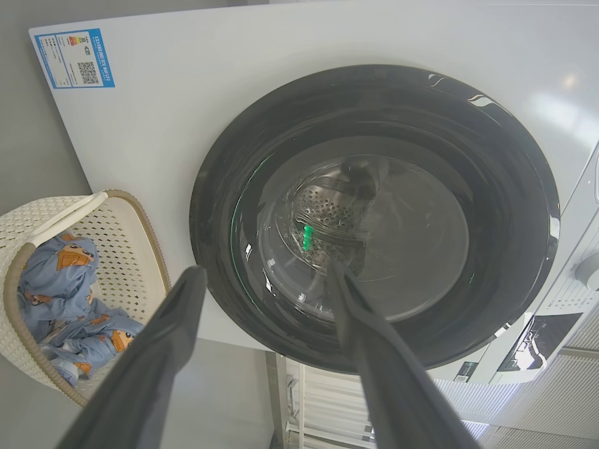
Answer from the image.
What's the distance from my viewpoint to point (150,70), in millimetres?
338 mm
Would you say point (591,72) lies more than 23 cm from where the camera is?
yes
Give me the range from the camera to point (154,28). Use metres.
0.315 m
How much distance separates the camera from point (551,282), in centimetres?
45.1 cm
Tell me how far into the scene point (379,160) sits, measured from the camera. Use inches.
16.6 in
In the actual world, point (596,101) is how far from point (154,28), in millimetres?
460 mm
